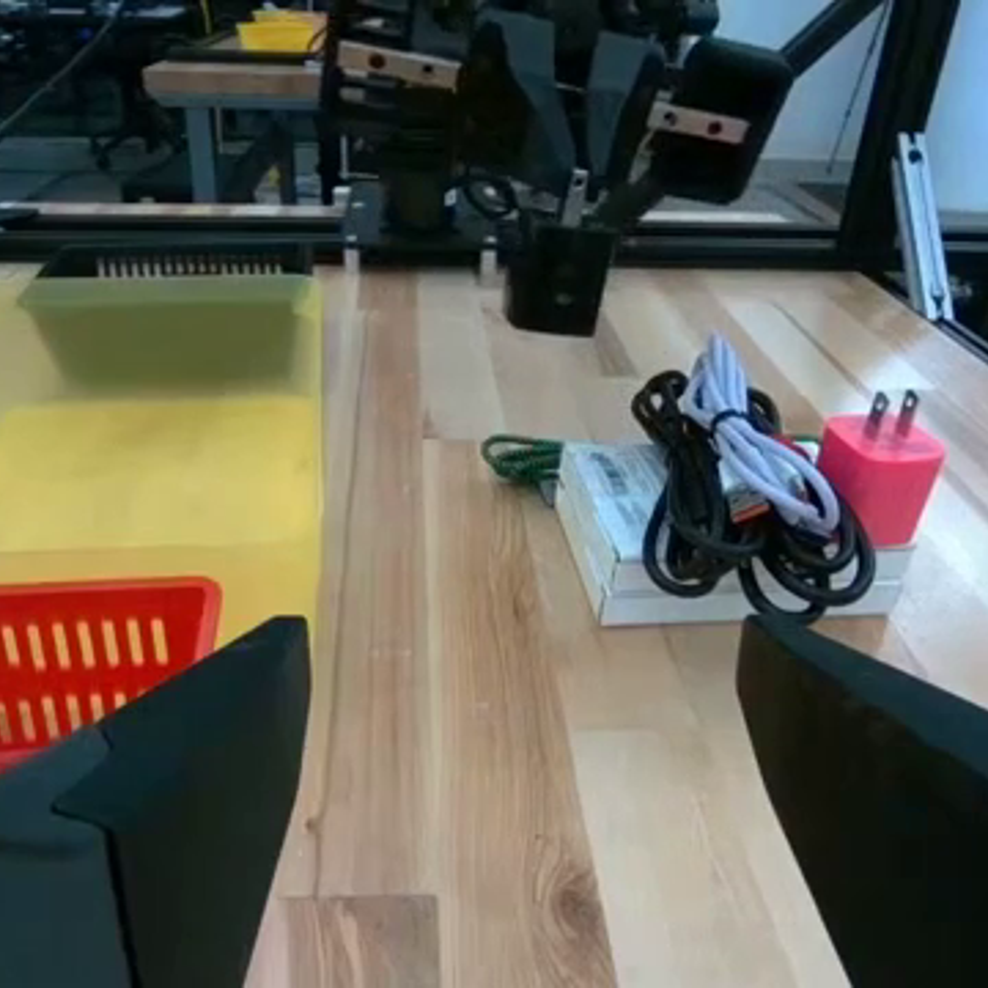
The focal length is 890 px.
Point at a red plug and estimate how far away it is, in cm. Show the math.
Location: (879, 473)
Edges: (858, 413), (918, 527)
Apparent size = √((918 − 858)² + (527 − 413)²) = 129 px
True size ≈ 4.6 cm
Distance = focal length × true size / apparent size = 890 × 4.6 / 129 = 31.7 cm
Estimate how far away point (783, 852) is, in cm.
25.3
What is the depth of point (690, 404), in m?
0.346
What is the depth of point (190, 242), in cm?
70.4
